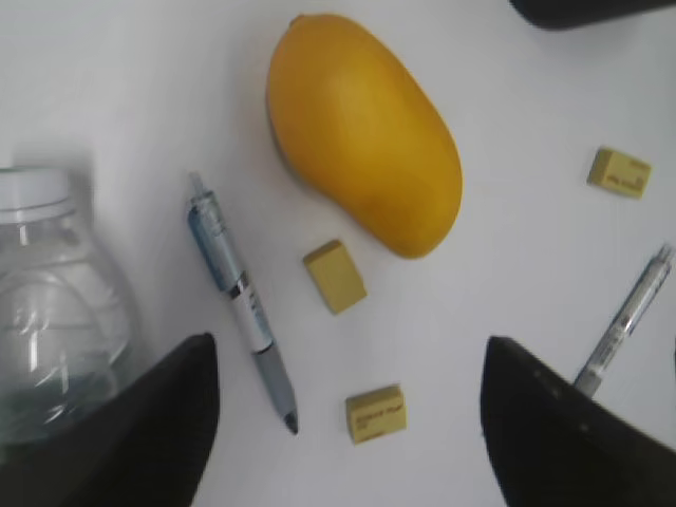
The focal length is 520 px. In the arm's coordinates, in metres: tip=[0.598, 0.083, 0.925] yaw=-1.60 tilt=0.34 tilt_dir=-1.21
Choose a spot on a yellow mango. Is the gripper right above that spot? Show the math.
Yellow mango: pixel (360, 132)
Going straight down, the gripper lands at: (252, 230)
Error right in the picture ≈ 0.038 m
Error up in the picture ≈ 0.049 m
Picture right, in the arm's axes = (cos(yaw), sin(yaw)) = (cos(-1.60), sin(-1.60)) = (-0.029, -1.000)
Picture up, in the arm's axes = (-sin(yaw), cos(yaw)) = (1.000, -0.029)
Move = error right × picture right + error up × picture up = 0.038 × (-0.029, -1.000) + 0.049 × (1.000, -0.029) = (0.048, -0.039) m
Target = tip + move = (0.598, 0.083) + (0.048, -0.039) = (0.646, 0.044) m
Distance to move = √(0.048² + (-0.039)²) = 0.062 m
Lined up (within 0.02 m)? 0.062 ≥ 0.02, so no
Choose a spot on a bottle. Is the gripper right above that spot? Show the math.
Bottle: pixel (69, 326)
Going straight down, the gripper lands at: (252, 230)
Error right in the picture ≈ -0.076 m
Error up in the picture ≈ -0.022 m
Picture right, in the arm's axes = (cos(yaw), sin(yaw)) = (cos(-1.60), sin(-1.60)) = (-0.029, -1.000)
Picture up, in the arm's axes = (-sin(yaw), cos(yaw)) = (1.000, -0.029)
Move = error right × picture right + error up × picture up = -0.076 × (-0.029, -1.000) + (-0.022) × (1.000, -0.029) = (-0.020, 0.077) m
Target = tip + move = (0.598, 0.083) + (-0.020, 0.077) = (0.578, 0.160) m
Distance to move = √((-0.020)² + 0.077²) = 0.080 m
Lined up (within 0.02 m)? 0.080 ≥ 0.02, so no
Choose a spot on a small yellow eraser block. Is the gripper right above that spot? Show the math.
Small yellow eraser block: pixel (330, 264)
Going straight down, the gripper lands at: (252, 230)
Error right in the picture ≈ 0.037 m
Error up in the picture ≈ -0.018 m
Picture right, in the arm's axes = (cos(yaw), sin(yaw)) = (cos(-1.60), sin(-1.60)) = (-0.029, -1.000)
Picture up, in the arm's axes = (-sin(yaw), cos(yaw)) = (1.000, -0.029)
Move = error right × picture right + error up × picture up = 0.037 × (-0.029, -1.000) + (-0.018) × (1.000, -0.029) = (-0.019, -0.036) m
Target = tip + move = (0.598, 0.083) + (-0.019, -0.036) = (0.579, 0.047) m
Distance to move = √((-0.019)² + (-0.036)²) = 0.041 m
Lined up (within 0.02 m)? 0.041 ≥ 0.02, so no
